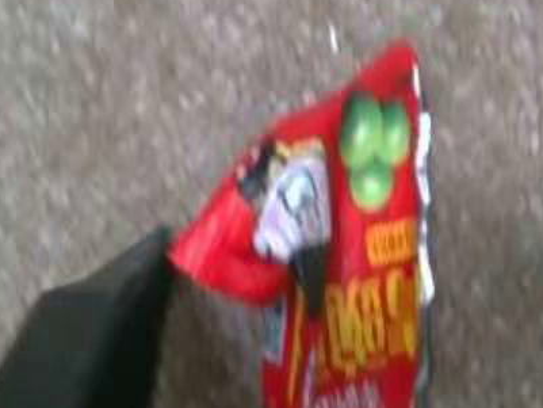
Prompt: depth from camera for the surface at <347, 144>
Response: 11.5 cm

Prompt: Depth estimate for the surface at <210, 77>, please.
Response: 13.7 cm

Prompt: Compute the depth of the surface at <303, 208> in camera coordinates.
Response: 11.3 cm

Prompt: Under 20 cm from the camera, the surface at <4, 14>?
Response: yes

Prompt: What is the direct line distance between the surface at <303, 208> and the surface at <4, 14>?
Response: 7.3 cm

